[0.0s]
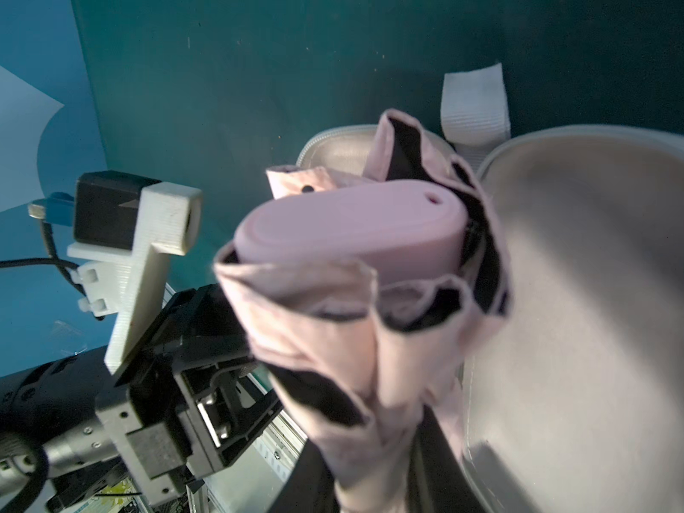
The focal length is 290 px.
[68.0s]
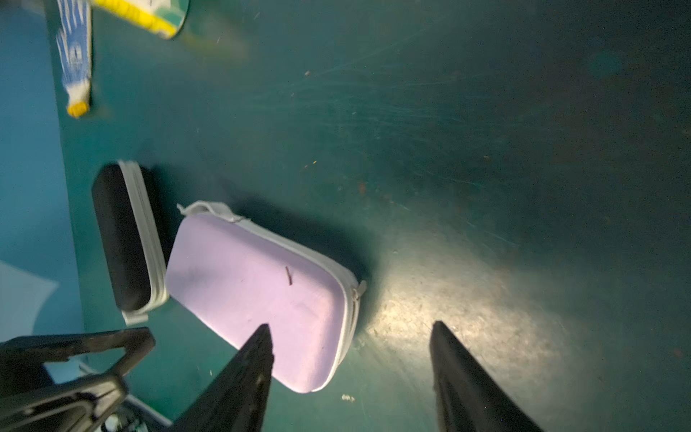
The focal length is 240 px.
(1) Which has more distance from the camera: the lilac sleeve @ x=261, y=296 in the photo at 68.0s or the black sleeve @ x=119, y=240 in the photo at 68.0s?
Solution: black sleeve
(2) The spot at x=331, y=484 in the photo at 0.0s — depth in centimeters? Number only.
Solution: 6.6
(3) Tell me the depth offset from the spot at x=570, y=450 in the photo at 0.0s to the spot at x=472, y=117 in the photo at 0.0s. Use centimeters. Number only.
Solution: -2.1
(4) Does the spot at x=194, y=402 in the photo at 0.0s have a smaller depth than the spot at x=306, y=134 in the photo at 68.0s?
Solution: Yes.
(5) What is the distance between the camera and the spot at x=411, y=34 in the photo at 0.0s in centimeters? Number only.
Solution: 12.3
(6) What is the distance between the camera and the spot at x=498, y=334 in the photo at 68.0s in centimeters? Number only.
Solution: 14.5
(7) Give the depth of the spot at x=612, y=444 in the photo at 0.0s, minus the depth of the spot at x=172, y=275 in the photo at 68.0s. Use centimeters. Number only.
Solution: -9.7
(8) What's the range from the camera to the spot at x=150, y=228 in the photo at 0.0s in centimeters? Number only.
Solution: 14.0
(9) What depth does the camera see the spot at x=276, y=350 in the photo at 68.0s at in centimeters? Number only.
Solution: 16.3
